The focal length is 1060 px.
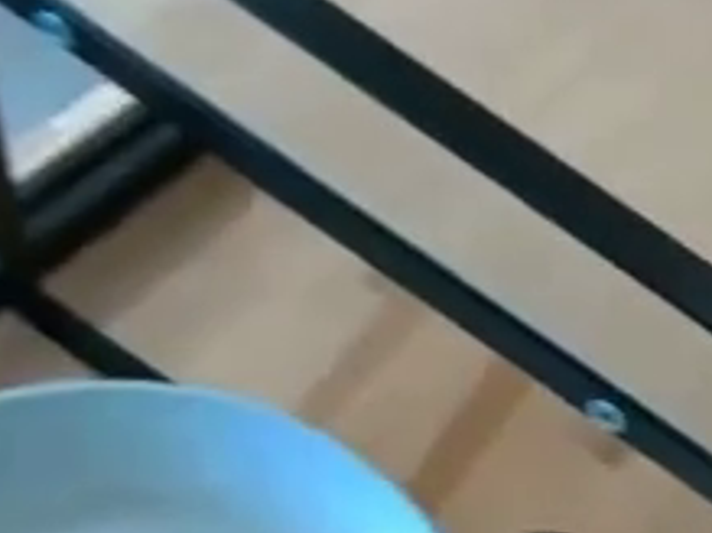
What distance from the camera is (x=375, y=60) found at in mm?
177

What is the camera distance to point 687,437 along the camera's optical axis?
0.182m

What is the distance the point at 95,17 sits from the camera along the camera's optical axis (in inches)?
8.69

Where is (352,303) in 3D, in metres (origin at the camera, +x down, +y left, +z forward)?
(0.013, 0.000, 0.369)

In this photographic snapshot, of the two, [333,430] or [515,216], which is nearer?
[515,216]

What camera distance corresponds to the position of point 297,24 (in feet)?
0.597

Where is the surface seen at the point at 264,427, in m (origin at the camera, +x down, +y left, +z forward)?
(0.045, 0.024, 0.304)

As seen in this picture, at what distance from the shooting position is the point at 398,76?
176 millimetres

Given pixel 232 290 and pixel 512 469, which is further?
pixel 232 290

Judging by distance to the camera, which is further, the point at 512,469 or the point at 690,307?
the point at 512,469

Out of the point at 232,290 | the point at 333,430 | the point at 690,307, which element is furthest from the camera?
the point at 232,290

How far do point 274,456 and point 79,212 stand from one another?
0.104 meters

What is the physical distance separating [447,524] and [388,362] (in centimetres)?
6.0

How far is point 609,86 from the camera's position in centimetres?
23.5

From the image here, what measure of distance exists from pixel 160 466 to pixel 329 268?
97 mm

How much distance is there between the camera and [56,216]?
353 millimetres

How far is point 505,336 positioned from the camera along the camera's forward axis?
7.71 inches

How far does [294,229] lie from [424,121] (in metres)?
0.212

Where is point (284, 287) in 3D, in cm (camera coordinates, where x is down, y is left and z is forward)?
(0.8, 2.2, 36.8)

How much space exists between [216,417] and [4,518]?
0.196ft

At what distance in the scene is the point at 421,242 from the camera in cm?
20.0

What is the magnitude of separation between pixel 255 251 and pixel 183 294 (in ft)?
0.095

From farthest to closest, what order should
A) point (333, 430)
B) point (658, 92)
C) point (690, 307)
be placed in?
point (333, 430), point (658, 92), point (690, 307)
